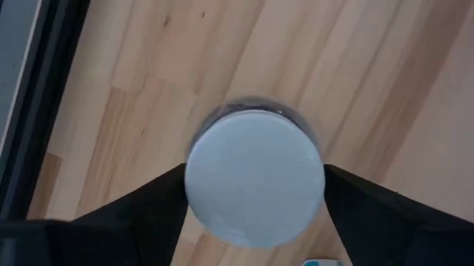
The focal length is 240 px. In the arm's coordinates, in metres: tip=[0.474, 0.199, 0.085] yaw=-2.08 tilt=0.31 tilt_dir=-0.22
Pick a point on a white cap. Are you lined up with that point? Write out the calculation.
White cap: at (254, 177)
Where the gripper would land: (260, 177)
Offset right in the picture: about -0.002 m
Offset up in the picture: about 0.006 m
Picture right, in the arm's axes = (cos(yaw), sin(yaw)) = (cos(-2.08), sin(-2.08)) = (-0.487, -0.873)
Picture up, in the arm's axes = (-sin(yaw), cos(yaw)) = (0.873, -0.487)
Move = offset right * picture right + offset up * picture up = -0.002 * (-0.487, -0.873) + 0.006 * (0.873, -0.487) = (0.006, -0.001) m
Goal = tip + move = (0.474, 0.199) + (0.006, -0.001) = (0.480, 0.198) m
Length of the move = sqrt(0.006^2 + (-0.001)^2) = 0.006 m
Lined up (within 0.02 m)? 0.006 < 0.02, so yes
